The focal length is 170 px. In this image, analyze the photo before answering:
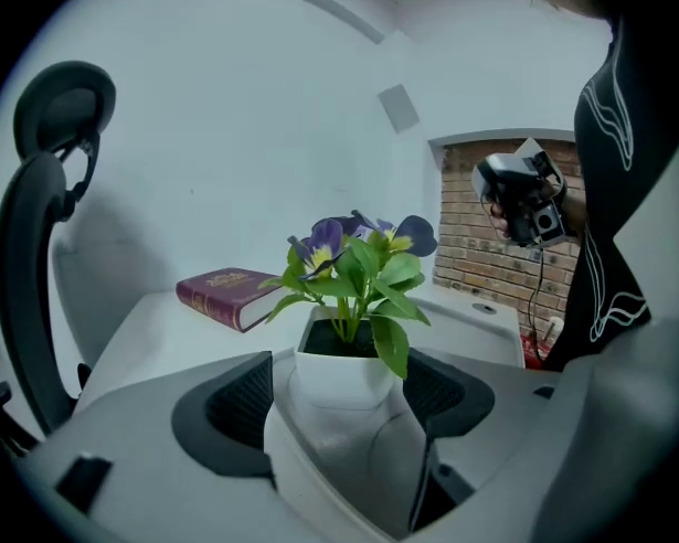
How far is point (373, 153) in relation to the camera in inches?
24.97

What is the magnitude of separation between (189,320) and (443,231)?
103.6cm

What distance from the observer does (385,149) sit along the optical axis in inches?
26.44

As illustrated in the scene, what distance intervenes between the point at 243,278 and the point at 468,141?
1.096 meters

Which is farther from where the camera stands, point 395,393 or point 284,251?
point 284,251

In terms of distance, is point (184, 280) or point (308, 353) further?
point (184, 280)

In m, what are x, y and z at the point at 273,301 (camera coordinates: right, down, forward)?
(-0.120, 0.055, 0.287)

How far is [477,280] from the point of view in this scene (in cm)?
67.9

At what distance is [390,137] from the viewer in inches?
26.56

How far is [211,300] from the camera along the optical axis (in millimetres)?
232

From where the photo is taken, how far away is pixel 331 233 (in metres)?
0.084

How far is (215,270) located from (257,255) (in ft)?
0.410

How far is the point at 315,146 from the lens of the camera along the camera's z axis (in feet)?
1.566

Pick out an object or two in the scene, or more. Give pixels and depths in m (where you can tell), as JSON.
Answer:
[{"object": "red brick wall", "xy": [466, 248], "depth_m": 0.707}, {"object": "white table", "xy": [149, 336]}]

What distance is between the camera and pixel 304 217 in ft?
1.696

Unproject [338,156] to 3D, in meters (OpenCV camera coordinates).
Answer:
(-0.004, -0.422, 0.537)

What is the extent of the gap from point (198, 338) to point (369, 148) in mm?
825

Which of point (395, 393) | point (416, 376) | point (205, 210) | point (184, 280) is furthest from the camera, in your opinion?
point (205, 210)
